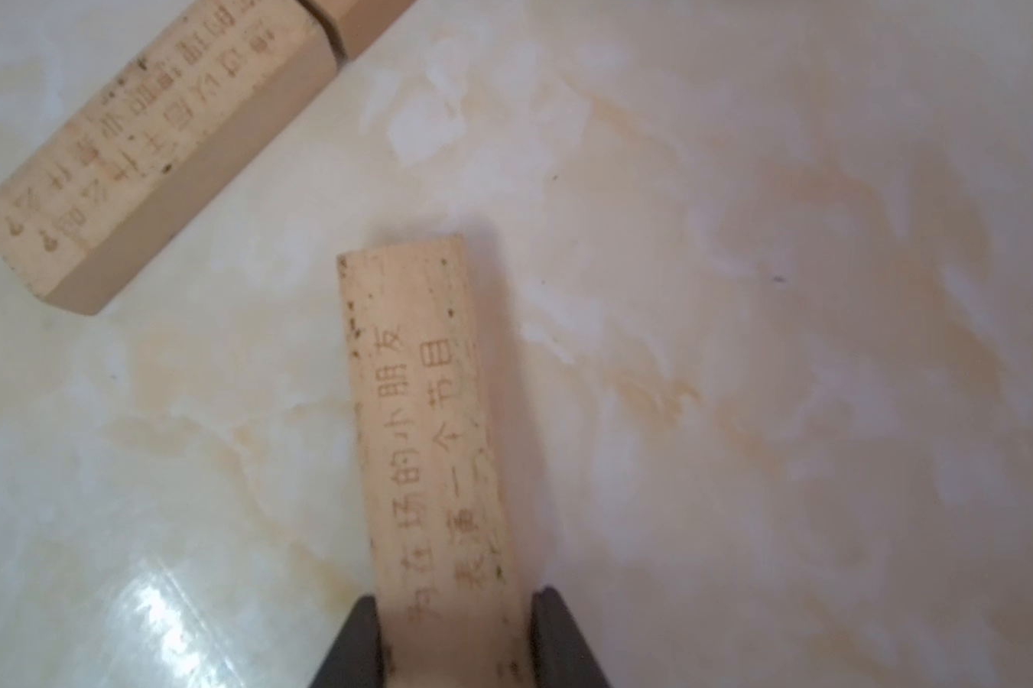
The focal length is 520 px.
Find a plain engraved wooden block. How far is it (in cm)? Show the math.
Pixel: (173, 128)
Edge pixels: (20, 276), (298, 2)
Span in pixels = √((298 - 20)² + (276 - 2)²) = 390 px
Real span ≈ 7.5 cm
Depth = focal length × real span / span in pixels = 520 × 7.5 / 390 = 10.0 cm
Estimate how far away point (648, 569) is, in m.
0.10
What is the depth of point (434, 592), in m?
0.09
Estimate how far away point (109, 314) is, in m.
0.11
